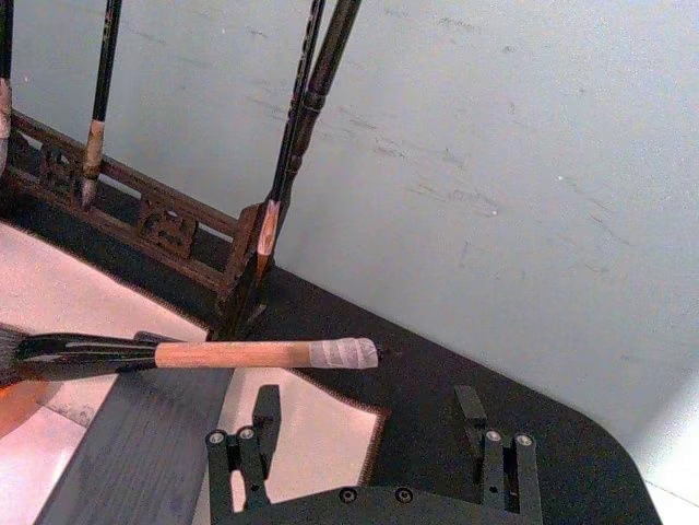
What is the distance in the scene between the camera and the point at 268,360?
0.219 m

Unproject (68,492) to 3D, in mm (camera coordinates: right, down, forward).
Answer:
(-116, 95, 177)

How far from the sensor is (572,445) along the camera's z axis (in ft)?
1.287

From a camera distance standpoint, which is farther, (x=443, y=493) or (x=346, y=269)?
(x=346, y=269)

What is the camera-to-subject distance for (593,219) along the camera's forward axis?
392 millimetres

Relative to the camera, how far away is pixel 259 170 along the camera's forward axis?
0.465m

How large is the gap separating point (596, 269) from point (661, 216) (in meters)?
0.069

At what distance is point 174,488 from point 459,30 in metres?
0.391

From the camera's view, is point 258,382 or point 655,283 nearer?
point 258,382

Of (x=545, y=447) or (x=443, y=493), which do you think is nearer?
(x=443, y=493)

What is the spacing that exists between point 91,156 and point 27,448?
190 millimetres

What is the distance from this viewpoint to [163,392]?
0.758ft

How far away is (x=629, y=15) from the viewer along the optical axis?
333 mm

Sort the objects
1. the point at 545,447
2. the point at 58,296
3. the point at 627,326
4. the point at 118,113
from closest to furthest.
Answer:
1. the point at 58,296
2. the point at 545,447
3. the point at 627,326
4. the point at 118,113

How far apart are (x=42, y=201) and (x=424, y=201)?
0.378 meters

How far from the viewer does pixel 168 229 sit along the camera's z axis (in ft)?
1.055

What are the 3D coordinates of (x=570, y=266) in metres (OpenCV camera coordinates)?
(0.215, 0.003, 0.412)

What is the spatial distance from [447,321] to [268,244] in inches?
9.96

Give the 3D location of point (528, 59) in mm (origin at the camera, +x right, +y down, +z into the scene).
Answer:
(153, -172, 362)

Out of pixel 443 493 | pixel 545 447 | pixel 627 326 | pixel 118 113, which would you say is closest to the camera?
pixel 443 493

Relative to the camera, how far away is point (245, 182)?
1.556ft

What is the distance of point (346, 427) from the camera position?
0.319 metres

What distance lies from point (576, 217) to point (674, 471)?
0.307m
